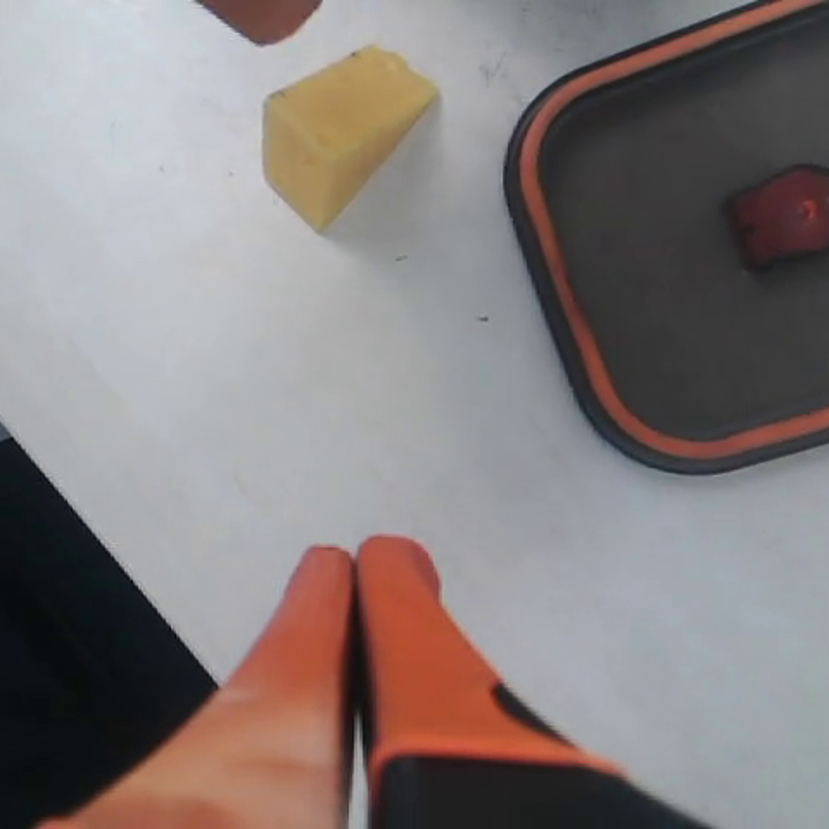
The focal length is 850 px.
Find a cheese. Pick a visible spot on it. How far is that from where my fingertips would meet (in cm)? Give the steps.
Where the fingertips would meet: pixel (362, 618), depth ≈ 12.0 cm
Cheese: pixel (332, 128), depth ≈ 29.3 cm
Ahead = object depth - fingertip depth = 29.3 - 12.0 = 17.3 cm
Right of the fingertips ≈ -0.8 cm
Down from the fingertips ≈ -12.0 cm
Distance = sqrt(ahead^2 + right^2 + down^2) = sqrt(17.3^2 + (-0.8)^2 + (-12.0)^2) = 21.1 cm
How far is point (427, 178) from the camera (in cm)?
32.9
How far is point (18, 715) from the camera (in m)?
0.384
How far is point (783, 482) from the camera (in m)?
0.300
